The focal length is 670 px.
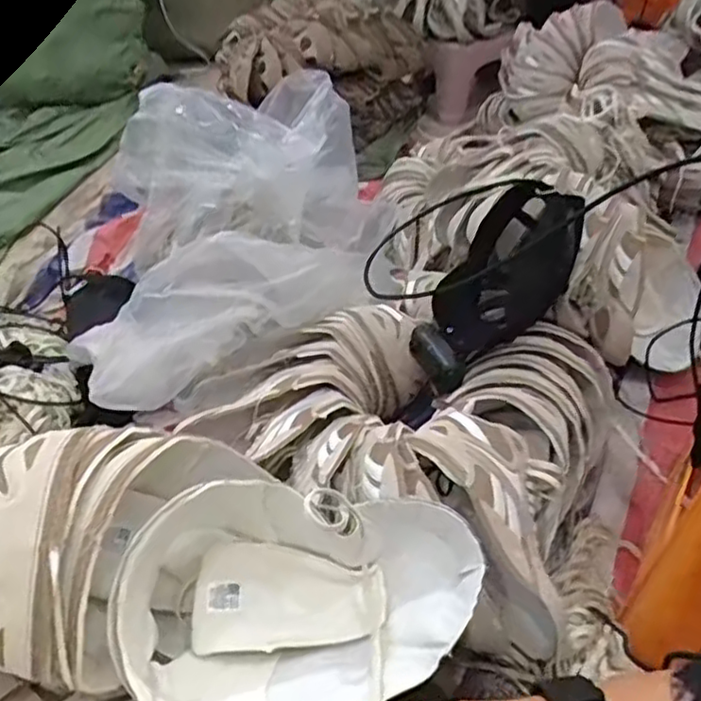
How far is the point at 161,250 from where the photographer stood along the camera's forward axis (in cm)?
104.3

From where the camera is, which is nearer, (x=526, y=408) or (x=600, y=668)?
(x=600, y=668)

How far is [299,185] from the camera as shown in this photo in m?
1.024

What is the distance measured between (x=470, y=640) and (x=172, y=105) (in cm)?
84.3

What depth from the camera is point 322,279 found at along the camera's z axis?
876mm

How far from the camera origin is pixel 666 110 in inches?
41.42

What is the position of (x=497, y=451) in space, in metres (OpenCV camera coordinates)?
(0.153, 0.105, 0.694)

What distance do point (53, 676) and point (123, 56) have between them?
1715mm

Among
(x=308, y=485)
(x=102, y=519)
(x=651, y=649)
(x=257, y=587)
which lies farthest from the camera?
(x=308, y=485)

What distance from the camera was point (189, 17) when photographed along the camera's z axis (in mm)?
1963

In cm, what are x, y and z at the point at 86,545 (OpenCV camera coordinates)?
(-17.4, 12.9, 44.0)

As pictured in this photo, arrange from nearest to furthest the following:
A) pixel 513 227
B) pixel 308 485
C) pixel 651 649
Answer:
pixel 651 649 → pixel 308 485 → pixel 513 227

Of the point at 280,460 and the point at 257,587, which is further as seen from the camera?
the point at 280,460

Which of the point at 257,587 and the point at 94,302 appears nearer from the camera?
the point at 257,587

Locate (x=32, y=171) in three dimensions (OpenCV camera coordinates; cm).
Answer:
(-75.1, -42.3, 157.4)

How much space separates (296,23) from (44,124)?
2.351 feet

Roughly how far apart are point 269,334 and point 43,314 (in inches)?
17.14

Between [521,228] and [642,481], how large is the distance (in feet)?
1.200

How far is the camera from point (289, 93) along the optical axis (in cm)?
109.0

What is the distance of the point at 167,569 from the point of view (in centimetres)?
52.9

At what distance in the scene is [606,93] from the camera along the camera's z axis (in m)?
0.966

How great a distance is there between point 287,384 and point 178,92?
50.5 centimetres

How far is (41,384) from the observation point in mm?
976
